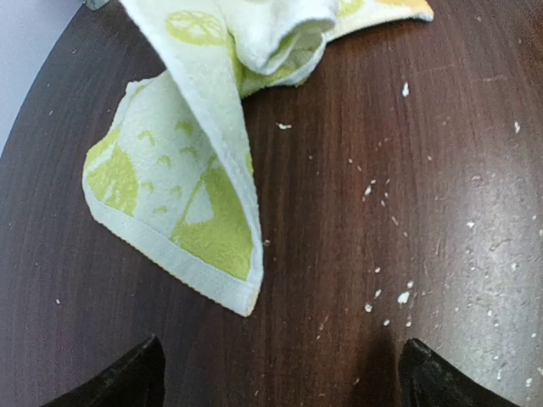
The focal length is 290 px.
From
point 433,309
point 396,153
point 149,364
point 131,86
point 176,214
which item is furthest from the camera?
point 131,86

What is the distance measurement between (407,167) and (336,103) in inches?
1.97

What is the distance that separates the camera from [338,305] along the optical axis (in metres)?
0.12

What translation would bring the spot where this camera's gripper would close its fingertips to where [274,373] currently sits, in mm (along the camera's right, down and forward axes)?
(-3, 19, 21)

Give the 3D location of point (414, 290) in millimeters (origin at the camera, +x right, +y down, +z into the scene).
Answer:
(57, 33, 107)

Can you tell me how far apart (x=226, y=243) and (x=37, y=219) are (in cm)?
20.9

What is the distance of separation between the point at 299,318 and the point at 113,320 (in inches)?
4.54

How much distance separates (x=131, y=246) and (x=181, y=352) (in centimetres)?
7.0

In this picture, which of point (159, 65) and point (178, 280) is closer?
point (178, 280)

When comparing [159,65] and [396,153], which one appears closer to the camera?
[396,153]

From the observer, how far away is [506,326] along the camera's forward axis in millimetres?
90

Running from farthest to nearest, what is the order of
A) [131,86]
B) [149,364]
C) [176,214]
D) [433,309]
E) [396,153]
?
[131,86] > [176,214] > [396,153] > [433,309] > [149,364]

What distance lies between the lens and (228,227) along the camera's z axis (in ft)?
0.45

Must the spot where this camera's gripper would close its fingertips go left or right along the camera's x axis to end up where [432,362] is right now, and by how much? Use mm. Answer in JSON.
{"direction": "right", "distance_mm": 46}

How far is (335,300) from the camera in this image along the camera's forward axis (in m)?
0.12

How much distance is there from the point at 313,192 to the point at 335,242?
0.03 meters

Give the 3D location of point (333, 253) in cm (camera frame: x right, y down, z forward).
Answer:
(2.4, 1.8, 12.2)

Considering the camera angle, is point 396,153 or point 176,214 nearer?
point 396,153

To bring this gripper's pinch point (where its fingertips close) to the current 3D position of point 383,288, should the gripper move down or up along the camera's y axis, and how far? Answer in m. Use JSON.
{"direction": "up", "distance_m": 0.021}

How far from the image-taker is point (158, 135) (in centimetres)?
14.5

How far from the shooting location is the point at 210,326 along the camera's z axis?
128mm

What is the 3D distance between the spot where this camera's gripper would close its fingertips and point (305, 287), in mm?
36

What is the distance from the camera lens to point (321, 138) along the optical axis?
0.14m

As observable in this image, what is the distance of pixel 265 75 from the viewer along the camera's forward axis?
5.37 inches

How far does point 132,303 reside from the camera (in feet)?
0.47

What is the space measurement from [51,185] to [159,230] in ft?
0.51

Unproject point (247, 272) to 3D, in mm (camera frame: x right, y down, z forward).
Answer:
(-14, 28, 128)
